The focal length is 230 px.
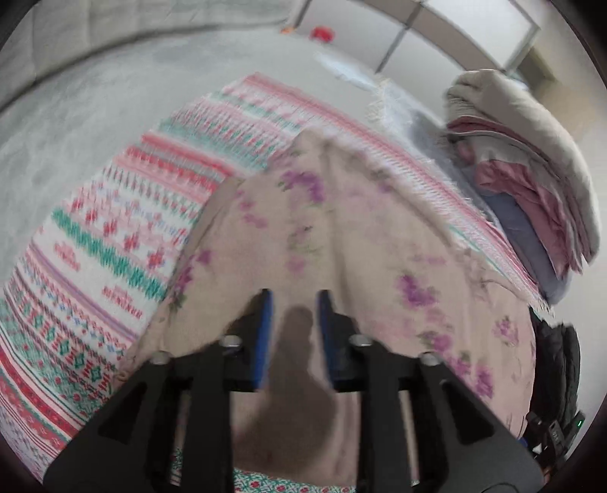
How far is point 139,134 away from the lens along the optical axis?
228 millimetres

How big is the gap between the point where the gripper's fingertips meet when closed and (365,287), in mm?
49

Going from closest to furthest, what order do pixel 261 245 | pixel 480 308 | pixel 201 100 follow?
pixel 261 245, pixel 480 308, pixel 201 100

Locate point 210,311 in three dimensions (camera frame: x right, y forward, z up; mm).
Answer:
(-42, 109, -34)

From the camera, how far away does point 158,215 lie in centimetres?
19.1

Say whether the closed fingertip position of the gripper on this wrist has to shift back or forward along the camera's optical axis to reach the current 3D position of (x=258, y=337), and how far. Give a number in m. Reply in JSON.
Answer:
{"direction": "back", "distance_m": 0.049}

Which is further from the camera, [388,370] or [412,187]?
[412,187]

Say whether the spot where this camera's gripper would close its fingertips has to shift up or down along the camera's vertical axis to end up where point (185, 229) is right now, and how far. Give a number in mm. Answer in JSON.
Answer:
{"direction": "up", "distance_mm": 47}

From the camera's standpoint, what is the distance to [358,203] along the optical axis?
19.7 cm

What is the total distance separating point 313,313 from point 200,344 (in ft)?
0.21

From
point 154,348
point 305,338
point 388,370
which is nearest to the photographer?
point 388,370

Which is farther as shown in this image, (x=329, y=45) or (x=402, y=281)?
(x=329, y=45)

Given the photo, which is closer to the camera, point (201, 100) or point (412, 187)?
point (201, 100)

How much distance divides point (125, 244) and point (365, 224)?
20.5cm

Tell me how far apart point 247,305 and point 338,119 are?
0.43m

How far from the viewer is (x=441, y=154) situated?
59.1cm

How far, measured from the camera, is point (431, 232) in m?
0.21

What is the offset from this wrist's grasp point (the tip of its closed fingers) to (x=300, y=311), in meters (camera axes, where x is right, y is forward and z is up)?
(0.004, -0.005, -0.003)

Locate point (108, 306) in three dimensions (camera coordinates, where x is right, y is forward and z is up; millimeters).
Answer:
(-144, 135, -50)

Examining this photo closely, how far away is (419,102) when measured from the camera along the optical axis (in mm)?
1009

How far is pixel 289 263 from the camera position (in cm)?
14.0

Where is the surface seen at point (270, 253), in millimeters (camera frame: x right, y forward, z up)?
(-14, 141, -7)

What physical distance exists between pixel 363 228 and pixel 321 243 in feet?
0.15

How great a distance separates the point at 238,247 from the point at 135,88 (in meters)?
0.38

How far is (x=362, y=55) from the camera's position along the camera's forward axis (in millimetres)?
1374

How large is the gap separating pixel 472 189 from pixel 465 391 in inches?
27.67

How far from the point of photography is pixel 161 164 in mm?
220
